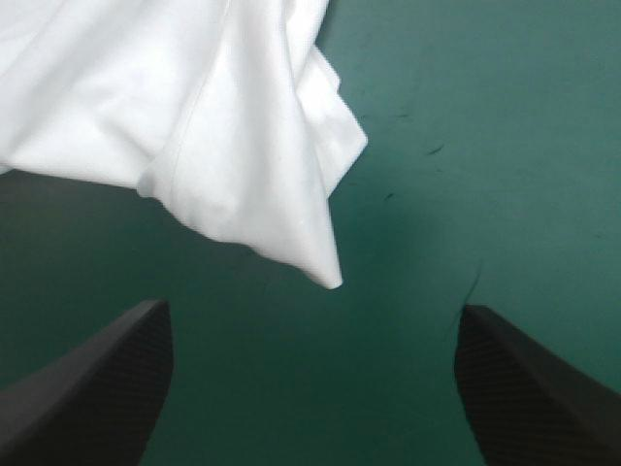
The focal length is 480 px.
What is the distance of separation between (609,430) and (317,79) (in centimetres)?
20.2

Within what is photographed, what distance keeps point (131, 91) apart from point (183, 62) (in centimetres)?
3.0

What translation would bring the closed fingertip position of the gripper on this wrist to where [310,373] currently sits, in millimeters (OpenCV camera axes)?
(-1, 56, 139)

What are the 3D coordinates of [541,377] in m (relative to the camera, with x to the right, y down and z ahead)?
(0.041, 0.029, 0.085)

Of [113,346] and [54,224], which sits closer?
[113,346]

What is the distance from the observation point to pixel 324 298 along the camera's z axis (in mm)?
257

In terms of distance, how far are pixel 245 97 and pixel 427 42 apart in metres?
0.095

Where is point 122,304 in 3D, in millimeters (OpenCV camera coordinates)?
(-104, 52, 267)

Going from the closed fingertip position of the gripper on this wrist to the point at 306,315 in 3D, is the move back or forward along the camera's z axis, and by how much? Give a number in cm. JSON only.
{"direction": "forward", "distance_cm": 13.6}

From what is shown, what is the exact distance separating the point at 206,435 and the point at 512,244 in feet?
0.643

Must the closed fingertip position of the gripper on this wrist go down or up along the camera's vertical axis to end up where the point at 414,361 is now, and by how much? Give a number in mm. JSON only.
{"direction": "down", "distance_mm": 48}

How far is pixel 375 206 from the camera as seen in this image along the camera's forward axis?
24.9cm

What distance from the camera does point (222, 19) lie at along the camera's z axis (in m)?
0.244

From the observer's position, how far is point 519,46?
23.4cm

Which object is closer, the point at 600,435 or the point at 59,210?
the point at 600,435

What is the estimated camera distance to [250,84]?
245 millimetres

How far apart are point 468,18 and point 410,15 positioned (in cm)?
2.8

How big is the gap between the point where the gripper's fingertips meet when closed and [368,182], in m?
0.137

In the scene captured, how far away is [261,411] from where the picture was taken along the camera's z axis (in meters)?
0.266

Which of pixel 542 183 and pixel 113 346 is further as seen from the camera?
pixel 542 183

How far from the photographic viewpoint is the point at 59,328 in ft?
0.893

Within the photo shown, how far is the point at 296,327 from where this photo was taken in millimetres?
260

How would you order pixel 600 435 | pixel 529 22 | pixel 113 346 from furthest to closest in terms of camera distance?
1. pixel 529 22
2. pixel 113 346
3. pixel 600 435

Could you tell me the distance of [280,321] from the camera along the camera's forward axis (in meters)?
0.260

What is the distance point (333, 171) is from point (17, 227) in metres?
0.177

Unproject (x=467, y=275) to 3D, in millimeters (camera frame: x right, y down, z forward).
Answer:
(81, 33, 248)

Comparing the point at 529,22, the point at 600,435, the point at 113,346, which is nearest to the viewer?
the point at 600,435
